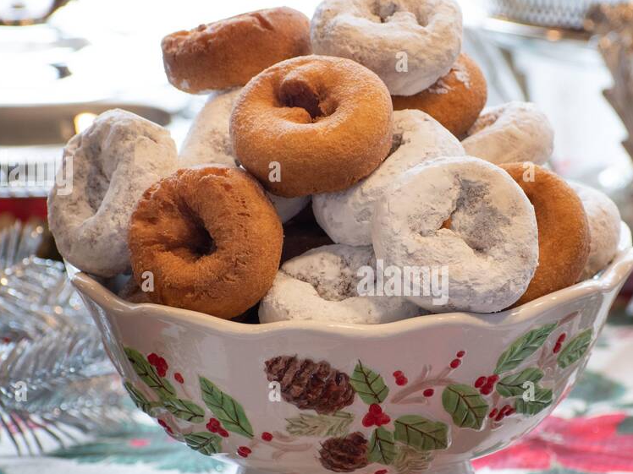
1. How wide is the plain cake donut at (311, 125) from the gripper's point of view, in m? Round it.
about 0.07 m
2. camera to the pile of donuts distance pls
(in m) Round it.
about 0.77 m
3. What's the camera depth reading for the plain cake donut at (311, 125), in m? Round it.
about 0.77 m
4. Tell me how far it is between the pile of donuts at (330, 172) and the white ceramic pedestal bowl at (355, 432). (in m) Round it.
about 0.11 m
